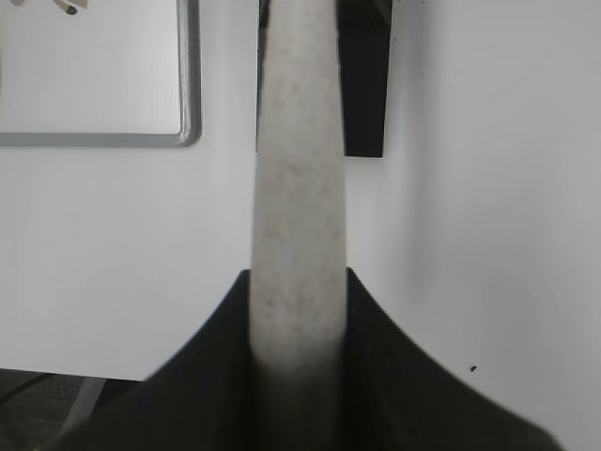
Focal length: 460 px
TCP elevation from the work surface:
175 mm
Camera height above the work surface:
290 mm
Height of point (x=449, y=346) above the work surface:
0 mm
